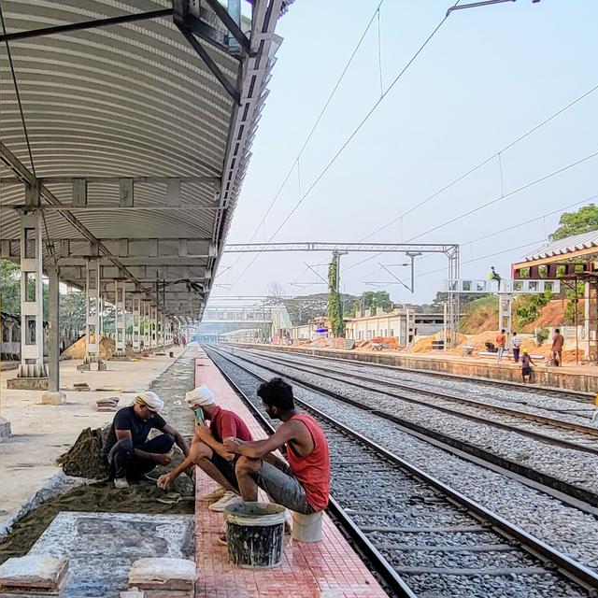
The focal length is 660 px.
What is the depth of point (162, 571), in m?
3.38
